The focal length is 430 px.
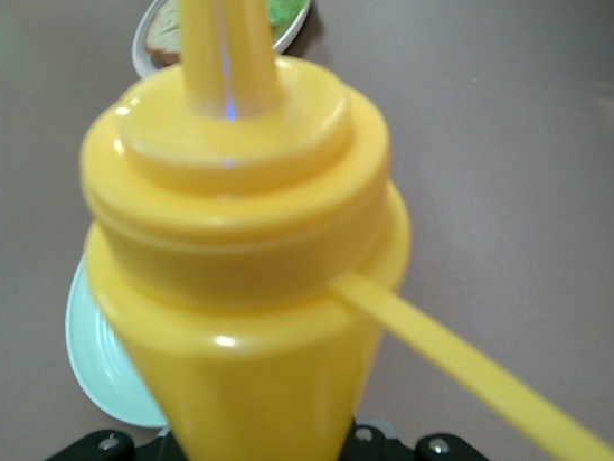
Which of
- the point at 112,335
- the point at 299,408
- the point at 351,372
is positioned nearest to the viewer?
the point at 299,408

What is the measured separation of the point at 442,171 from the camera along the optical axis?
30.4 cm

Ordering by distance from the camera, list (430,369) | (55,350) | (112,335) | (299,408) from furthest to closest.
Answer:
(55,350) > (112,335) > (430,369) > (299,408)

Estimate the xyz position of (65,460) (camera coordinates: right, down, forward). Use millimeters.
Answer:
(-59, 56, 105)

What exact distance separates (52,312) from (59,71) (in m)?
0.321

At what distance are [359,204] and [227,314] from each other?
0.250 ft

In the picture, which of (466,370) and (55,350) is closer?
(466,370)

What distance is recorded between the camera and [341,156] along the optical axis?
0.165m

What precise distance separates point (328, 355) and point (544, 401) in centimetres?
16.6

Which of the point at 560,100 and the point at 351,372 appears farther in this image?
the point at 560,100

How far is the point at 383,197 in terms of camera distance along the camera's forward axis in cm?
23.4

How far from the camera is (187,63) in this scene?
139 mm

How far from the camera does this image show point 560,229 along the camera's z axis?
0.260 m

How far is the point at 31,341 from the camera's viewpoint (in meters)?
0.361

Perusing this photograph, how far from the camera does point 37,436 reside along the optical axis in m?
0.318

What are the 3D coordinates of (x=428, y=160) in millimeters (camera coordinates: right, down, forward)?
(88, -50, 312)

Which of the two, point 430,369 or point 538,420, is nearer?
point 538,420

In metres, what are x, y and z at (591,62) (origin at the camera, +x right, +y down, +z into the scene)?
(0.203, -0.120, 0.304)

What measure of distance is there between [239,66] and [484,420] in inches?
8.46

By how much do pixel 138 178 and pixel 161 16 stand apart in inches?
16.80

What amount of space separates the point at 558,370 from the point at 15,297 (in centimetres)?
43.1

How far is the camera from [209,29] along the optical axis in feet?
0.491

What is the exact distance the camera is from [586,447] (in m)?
0.201
